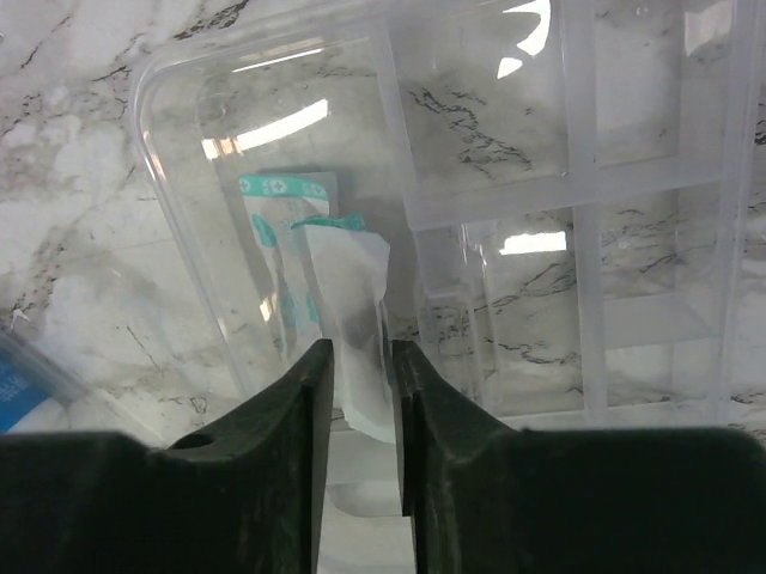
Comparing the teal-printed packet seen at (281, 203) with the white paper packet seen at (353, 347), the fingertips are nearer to the white paper packet.
